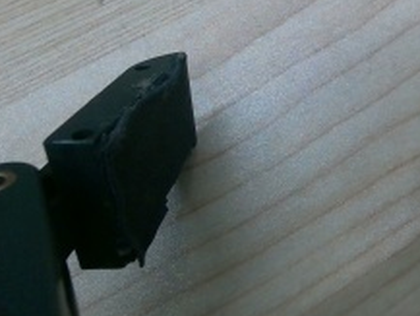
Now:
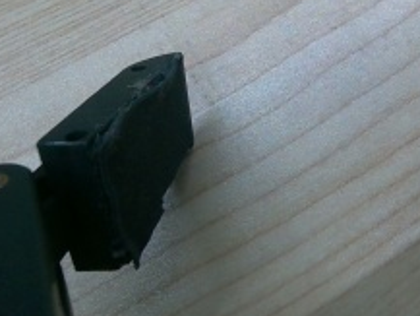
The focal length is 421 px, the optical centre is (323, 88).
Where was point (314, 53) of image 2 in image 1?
[296, 76]
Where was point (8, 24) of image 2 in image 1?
out of view
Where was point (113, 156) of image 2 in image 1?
on the gripper
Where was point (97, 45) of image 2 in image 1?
[76, 65]
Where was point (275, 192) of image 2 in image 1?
[251, 222]
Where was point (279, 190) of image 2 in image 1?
[255, 220]
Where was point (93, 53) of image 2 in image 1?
[72, 73]
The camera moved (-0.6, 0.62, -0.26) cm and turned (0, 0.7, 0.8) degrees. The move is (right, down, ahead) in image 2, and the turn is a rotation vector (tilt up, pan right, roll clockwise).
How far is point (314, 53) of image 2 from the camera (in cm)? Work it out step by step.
In image 1: (296, 76)
Lens distortion: small
With the camera's turn undone = (296, 76) rotated by (0, -0.7, -0.8) degrees = (291, 76)
Disparity in x = 291 - 314 = -23 px
Pixels from centre = 291 - 323 = -32 px
Depth = (focal length * move right - pixels from centre * move ahead) / disparity = (421 * (-0.6) - (-32) * (-0.26)) / (-23) = (-252.6 - 8.32) / (-23) = -260.92 / (-23) = 11.3 cm
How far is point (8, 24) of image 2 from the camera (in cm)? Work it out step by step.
In image 1: out of view, so can't triangulate
Depth ≈ 11.2 cm
